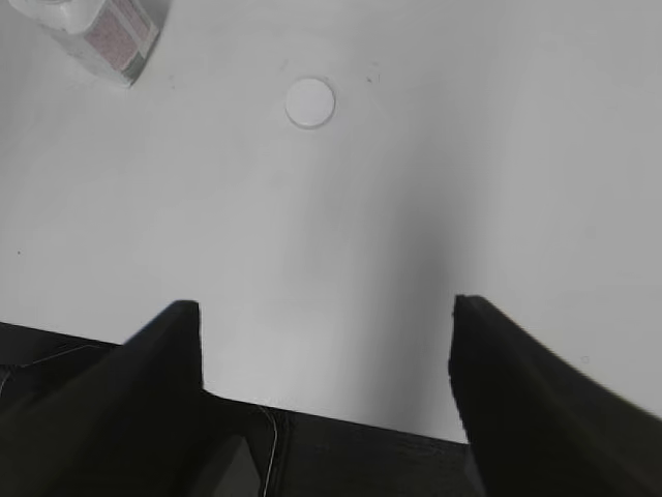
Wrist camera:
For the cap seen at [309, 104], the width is 40 mm.
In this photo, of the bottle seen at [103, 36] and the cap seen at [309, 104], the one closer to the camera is the bottle.
